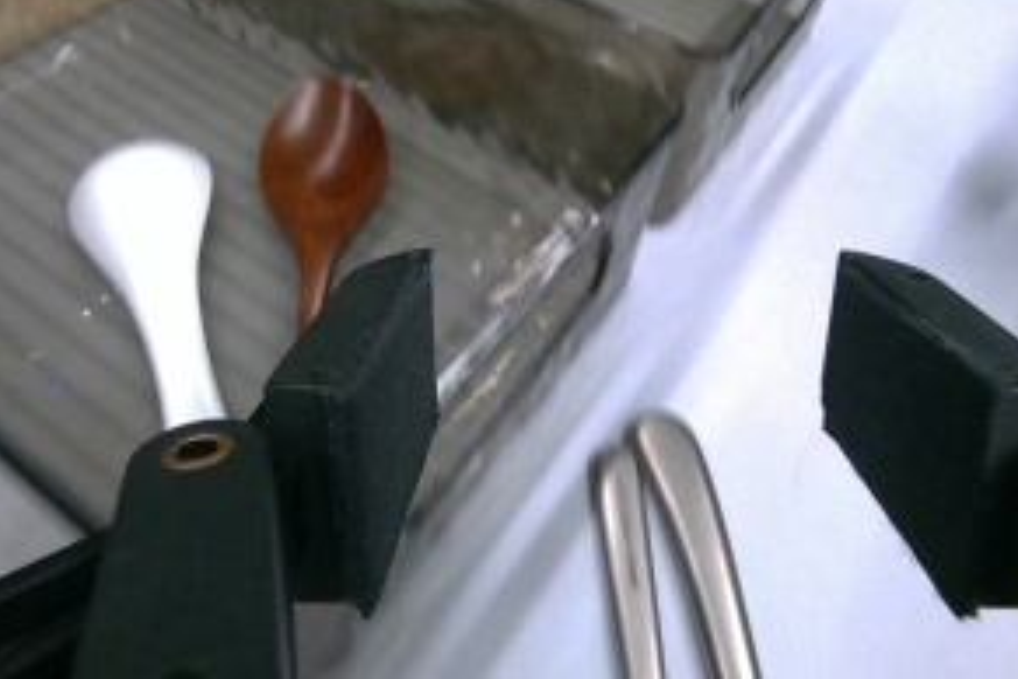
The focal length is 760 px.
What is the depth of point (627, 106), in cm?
22.0
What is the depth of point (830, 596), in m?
0.201
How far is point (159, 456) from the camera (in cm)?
6.9
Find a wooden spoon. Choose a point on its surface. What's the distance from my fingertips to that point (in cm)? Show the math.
Where the fingertips would meet: at (631, 309), depth ≈ 11.4 cm
Wooden spoon: at (323, 159), depth ≈ 23.9 cm
Forward = object depth - fingertip depth = 23.9 - 11.4 = 12.5 cm
Right of the fingertips ≈ -8.6 cm
Down from the fingertips ≈ -3.9 cm
Straight-line distance = √(forward² + right² + down²) = √(12.5² + (-8.6)² + (-3.9)²) = 15.7 cm
